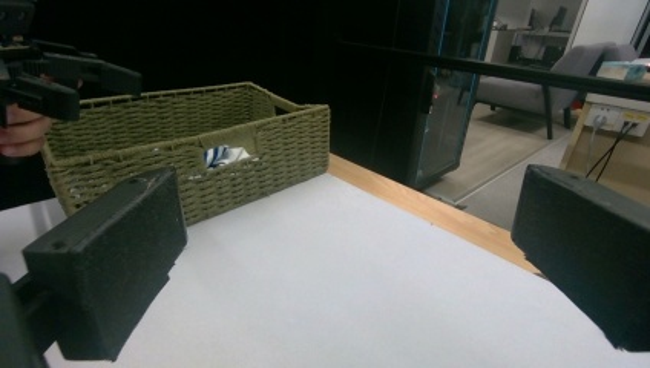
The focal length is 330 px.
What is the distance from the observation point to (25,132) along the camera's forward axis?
0.305 metres

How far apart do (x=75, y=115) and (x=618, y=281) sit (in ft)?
1.051

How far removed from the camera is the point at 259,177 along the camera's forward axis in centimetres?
50.4

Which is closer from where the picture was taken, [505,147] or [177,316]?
[177,316]

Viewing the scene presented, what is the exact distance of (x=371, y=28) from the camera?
1364mm

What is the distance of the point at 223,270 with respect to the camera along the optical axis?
1.240 ft

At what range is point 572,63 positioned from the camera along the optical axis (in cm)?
281.9

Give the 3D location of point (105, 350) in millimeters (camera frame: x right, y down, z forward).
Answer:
(-40, 30, 60)

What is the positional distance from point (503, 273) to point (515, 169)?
89.99 inches

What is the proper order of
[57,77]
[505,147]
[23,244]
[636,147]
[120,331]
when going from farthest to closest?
1. [505,147]
2. [636,147]
3. [23,244]
4. [57,77]
5. [120,331]

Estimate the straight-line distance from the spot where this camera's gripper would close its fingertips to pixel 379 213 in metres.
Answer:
0.394

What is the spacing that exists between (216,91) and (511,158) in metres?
2.474

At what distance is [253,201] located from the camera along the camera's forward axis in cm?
51.3

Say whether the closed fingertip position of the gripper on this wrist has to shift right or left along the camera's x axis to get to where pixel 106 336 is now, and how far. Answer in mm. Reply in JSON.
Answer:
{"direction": "left", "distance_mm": 48}

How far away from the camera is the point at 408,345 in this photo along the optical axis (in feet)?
0.982

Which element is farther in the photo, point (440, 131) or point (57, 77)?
point (440, 131)

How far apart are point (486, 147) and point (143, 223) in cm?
299.0

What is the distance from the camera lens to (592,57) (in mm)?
2773

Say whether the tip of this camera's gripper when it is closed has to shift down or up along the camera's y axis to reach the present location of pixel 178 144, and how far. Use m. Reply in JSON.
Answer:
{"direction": "up", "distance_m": 0.054}

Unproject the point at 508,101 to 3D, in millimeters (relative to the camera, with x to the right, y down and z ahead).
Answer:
(1672, -744, 3016)

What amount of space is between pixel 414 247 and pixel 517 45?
5590 millimetres

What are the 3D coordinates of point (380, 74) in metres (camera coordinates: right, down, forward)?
(0.243, -0.470, 1.432)

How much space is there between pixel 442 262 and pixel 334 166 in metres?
0.334

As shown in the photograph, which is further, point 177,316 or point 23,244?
point 23,244

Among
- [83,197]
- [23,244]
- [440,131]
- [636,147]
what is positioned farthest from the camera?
[440,131]

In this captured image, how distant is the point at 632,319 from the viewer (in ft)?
0.214

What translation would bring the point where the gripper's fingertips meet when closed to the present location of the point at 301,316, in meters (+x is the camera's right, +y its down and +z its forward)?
(-0.031, 0.123, 0.212)
